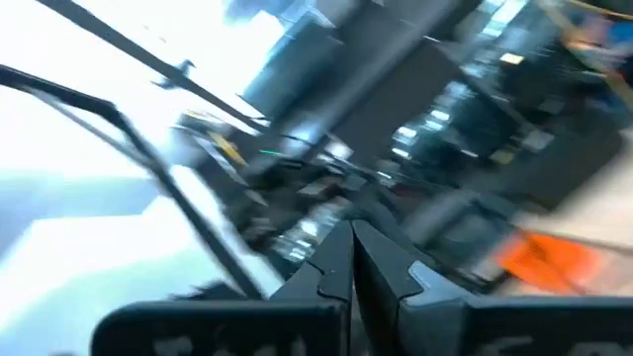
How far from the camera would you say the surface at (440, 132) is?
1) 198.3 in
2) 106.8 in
2
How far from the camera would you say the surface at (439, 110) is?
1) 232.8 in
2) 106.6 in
2
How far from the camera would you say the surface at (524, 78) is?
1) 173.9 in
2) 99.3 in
2
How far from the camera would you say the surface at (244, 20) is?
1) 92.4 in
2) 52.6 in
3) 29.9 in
1
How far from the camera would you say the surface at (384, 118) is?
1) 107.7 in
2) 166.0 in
1
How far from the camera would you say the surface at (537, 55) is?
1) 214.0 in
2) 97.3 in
2
